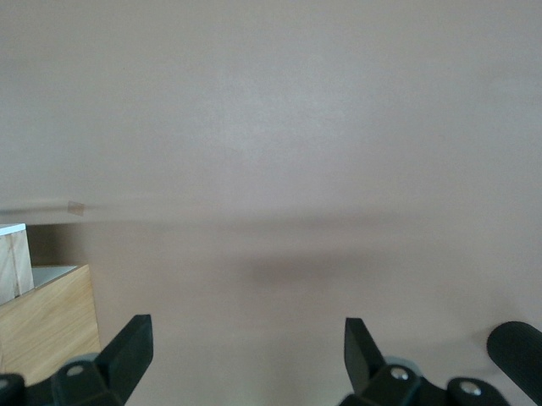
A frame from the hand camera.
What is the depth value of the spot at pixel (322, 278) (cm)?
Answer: 59.5cm.
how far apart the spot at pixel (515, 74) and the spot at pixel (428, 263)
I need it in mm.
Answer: 347mm.
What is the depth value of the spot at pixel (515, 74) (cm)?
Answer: 53.5cm.
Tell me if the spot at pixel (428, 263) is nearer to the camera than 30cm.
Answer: No.
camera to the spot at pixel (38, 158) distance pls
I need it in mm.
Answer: 578mm.
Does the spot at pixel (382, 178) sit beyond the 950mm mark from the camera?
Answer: No.
